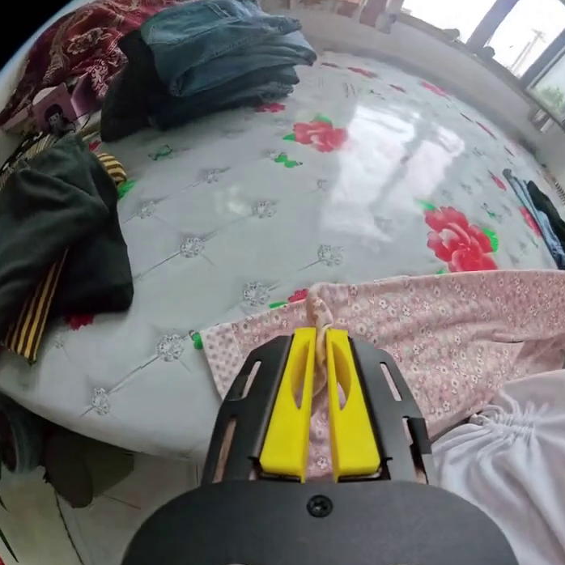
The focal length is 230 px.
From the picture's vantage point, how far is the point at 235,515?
0.035 metres

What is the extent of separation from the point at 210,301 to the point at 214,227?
112 mm

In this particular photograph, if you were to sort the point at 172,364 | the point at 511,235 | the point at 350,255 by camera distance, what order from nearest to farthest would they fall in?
1. the point at 172,364
2. the point at 350,255
3. the point at 511,235

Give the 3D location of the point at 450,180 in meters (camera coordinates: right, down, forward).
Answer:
(0.395, -0.278, 0.446)

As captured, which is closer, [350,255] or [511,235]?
[350,255]

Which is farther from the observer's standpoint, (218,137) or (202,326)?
(218,137)

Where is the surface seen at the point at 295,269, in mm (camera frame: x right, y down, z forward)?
(17, -18, 302)

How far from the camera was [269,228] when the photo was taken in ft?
1.073

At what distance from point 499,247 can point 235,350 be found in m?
0.584

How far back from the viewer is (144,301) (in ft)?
0.881

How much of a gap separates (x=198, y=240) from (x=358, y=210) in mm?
248

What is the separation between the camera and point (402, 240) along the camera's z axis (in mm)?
340

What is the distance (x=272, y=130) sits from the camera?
0.440m

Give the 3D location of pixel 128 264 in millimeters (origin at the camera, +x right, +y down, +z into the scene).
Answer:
(-203, -32, 271)

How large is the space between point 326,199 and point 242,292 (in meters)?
0.204

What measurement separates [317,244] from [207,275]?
6.08 inches

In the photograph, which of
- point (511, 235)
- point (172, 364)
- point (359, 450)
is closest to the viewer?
point (359, 450)

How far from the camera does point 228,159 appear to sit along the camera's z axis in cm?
38.7

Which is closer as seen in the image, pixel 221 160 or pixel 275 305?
pixel 275 305

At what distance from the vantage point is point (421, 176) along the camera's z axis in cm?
42.9

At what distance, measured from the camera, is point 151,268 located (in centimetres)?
29.0

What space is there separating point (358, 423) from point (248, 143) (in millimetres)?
483

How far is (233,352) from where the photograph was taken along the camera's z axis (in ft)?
0.814
